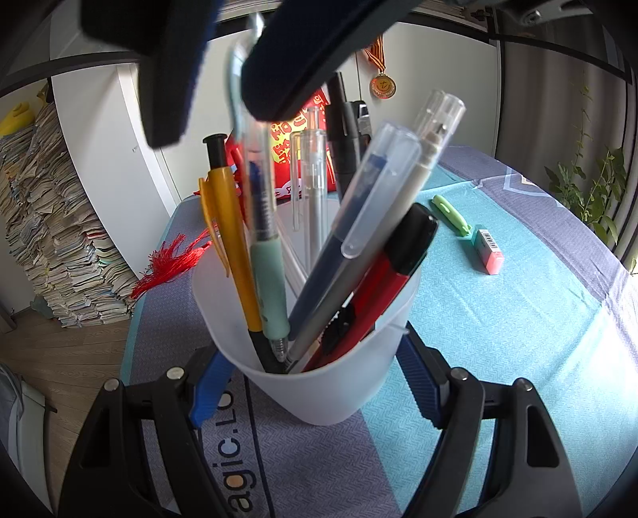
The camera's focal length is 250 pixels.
### What's the 3D distance the spot at (461, 126) to the spot at (356, 295)?
[1] 796 millimetres
[2] 1848 millimetres
[3] 1213 millimetres
[4] 523 millimetres
1

### What's the camera depth reading for the spot at (356, 295)?
[1] 72 millimetres
[2] 105 millimetres
1

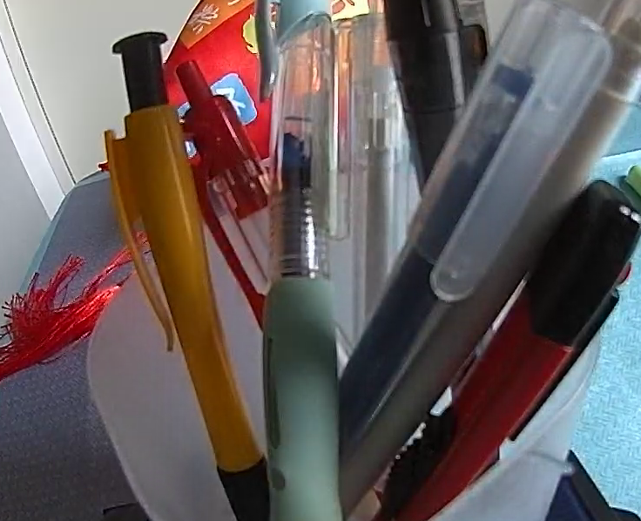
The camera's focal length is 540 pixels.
### What's the 3D distance the spot at (524, 459) to the spot at (396, 443), in millimeters? No need to be exact.
19 millimetres.

### What's the camera depth reading for the spot at (465, 4)?
[1] 122 millimetres
[2] 68 millimetres
2

